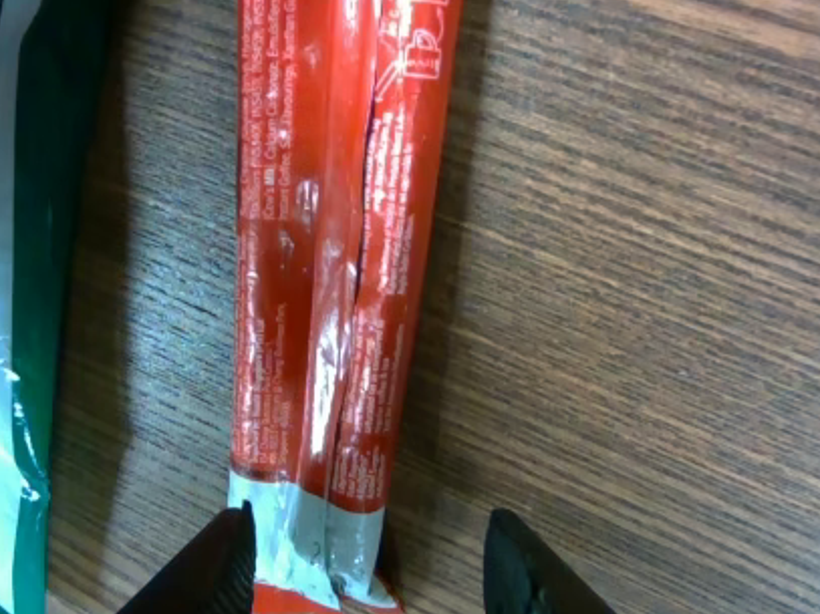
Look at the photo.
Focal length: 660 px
> In the wrist camera image, what side-to-side and up-down translation aligns the tool tip with the red stick packet seen at (335, 242)? Use meters.
0.004m to the left, 0.042m up
> How far ahead of the fingertips, in the direction they point, is the red stick packet seen at (335, 242)? Use meters.
0.010m
